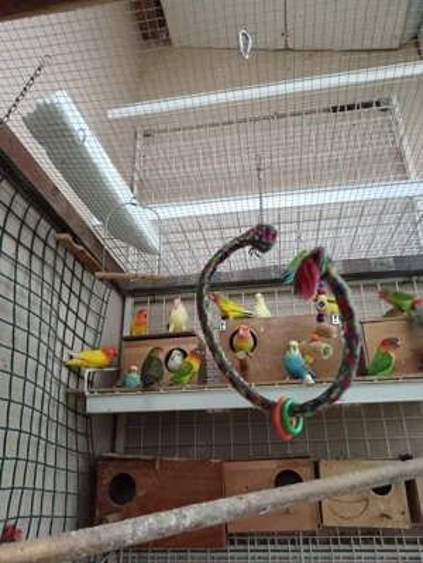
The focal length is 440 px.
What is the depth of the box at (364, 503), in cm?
105.9
